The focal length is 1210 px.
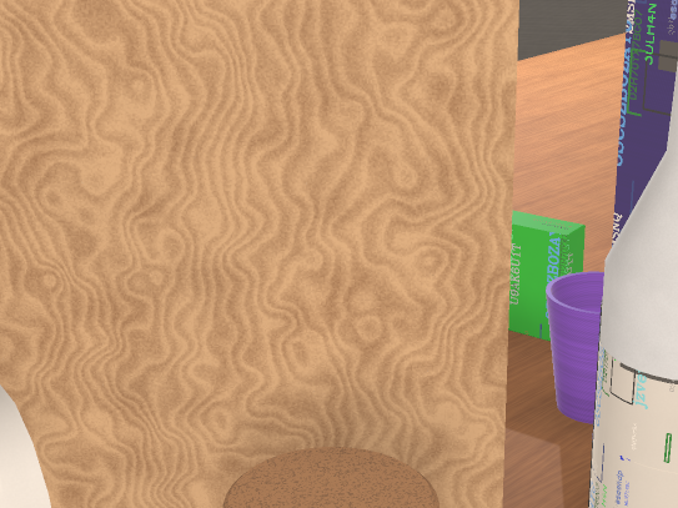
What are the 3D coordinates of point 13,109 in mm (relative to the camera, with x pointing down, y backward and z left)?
(-54, -446, 122)

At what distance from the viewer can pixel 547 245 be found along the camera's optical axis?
86.9 cm

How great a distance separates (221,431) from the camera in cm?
48.8

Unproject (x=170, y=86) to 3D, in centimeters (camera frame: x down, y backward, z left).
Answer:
(-6.1, -43.8, 6.1)

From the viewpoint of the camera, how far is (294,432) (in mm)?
485

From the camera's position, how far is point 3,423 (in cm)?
40.8

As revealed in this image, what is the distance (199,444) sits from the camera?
1.611 feet

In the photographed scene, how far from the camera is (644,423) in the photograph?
52.2cm

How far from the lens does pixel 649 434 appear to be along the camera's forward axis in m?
0.52

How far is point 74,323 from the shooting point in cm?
47.7

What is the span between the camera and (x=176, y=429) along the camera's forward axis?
1.606ft

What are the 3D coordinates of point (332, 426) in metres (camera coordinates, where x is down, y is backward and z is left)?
(0.069, -0.482, 0.003)
